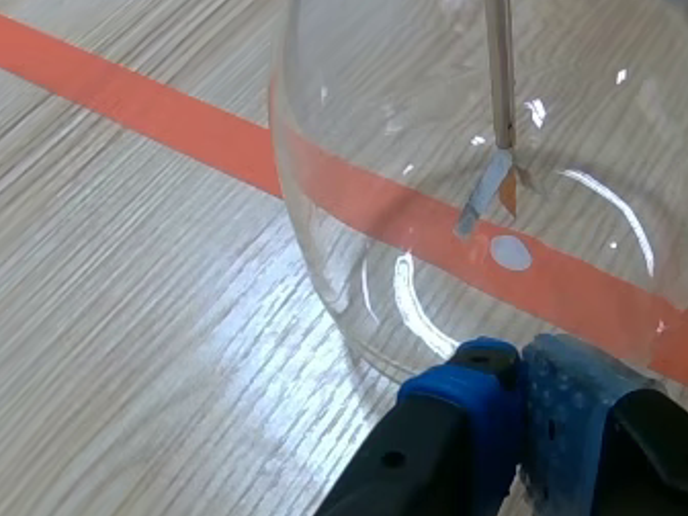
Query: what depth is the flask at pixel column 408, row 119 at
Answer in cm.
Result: The depth is 13.6 centimetres.
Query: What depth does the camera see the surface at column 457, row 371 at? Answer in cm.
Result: The depth is 11.2 centimetres.
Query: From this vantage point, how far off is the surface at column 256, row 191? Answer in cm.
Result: Roughly 23.8 centimetres.
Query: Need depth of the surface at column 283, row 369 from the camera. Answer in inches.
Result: It's roughly 7.9 inches from the lens.
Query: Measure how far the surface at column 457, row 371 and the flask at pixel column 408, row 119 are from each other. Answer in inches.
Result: Around 1.8 inches, point to point.
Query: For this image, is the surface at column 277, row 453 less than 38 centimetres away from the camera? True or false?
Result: true
